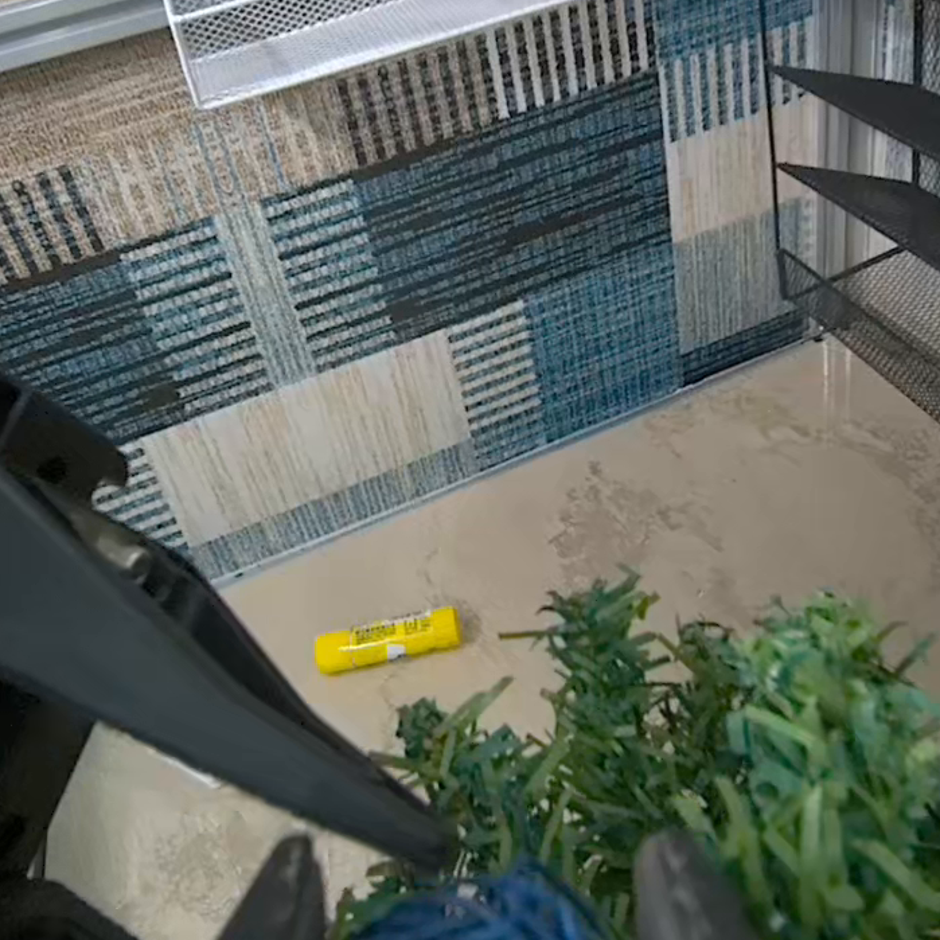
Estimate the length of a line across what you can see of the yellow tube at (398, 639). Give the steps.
True size ≈ 10.6 cm
Opposite edges: (312, 658), (465, 625)
Apparent size = √((465 − 312)² + (658 − 625)²) = 157 px
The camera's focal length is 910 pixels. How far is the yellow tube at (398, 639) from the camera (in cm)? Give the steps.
Depth = focal length × true size ÷ apparent size = 910 × 10.6 ÷ 157 = 61.4 cm
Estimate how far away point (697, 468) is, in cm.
71.4
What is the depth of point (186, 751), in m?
0.111
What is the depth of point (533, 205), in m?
0.727
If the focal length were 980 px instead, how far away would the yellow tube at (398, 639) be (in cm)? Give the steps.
Depth = focal length × true size ÷ apparent size = 980 × 10.6 ÷ 157 = 66.2 cm
